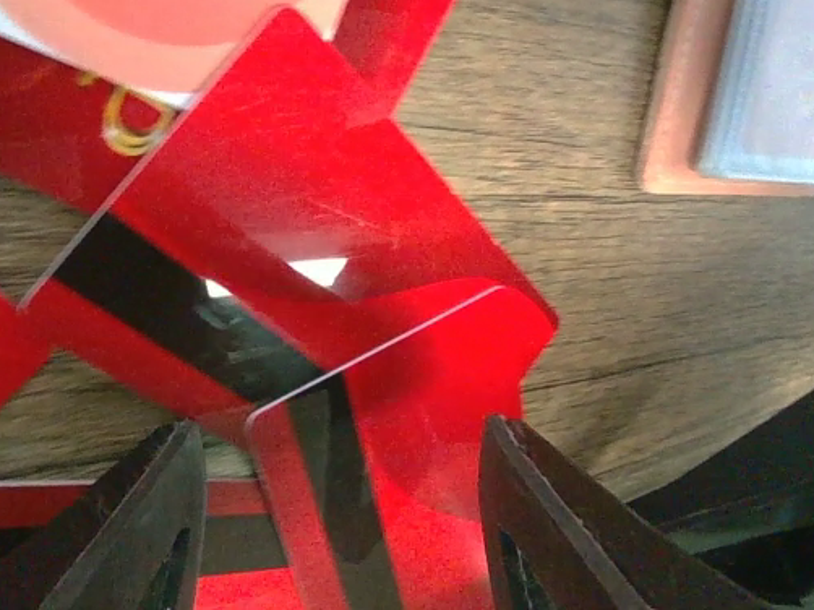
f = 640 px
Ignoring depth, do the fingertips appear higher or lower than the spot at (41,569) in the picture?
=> Higher.
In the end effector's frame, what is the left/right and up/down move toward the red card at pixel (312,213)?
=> 0.5 cm to the left; 3.3 cm up.
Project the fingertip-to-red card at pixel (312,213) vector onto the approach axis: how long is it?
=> 1.6 cm.
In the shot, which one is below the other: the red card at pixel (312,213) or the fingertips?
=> The fingertips.
